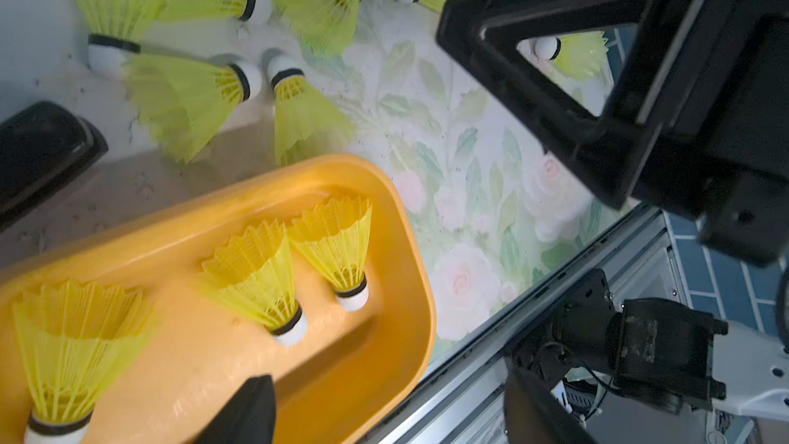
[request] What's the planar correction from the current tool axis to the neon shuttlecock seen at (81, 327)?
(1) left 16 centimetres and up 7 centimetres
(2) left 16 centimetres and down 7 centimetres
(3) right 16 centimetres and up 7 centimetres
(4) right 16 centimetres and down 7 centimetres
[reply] 2
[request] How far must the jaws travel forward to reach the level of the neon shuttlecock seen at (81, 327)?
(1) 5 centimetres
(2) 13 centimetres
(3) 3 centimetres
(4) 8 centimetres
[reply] 4
